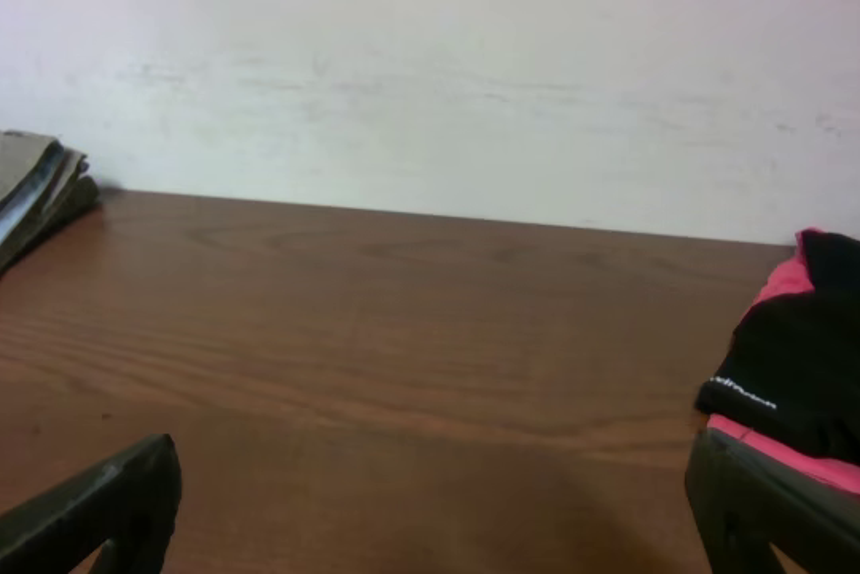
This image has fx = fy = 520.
Left or right: where is the black garment at (x=827, y=380) relative to the jaws?
A: left
B: right
B: right

How far do the fingertips need to slide left or right to match up with the tiny white logo at (x=714, y=380)?
A: right: 0.196 meters
B: left: 0.196 meters
A: right: 0.196 meters

Report the distance the black garment at (x=827, y=380) lies ahead of the fingertips along the gripper's heading.
A: 0.227 meters
B: 0.319 meters
A: 0.227 meters

The tiny white logo at (x=714, y=380) — how far ahead of the fingertips along the approach axis?
A: 0.519 meters
B: 0.786 meters
C: 0.342 meters
D: 0.226 meters
D: 0.226 meters

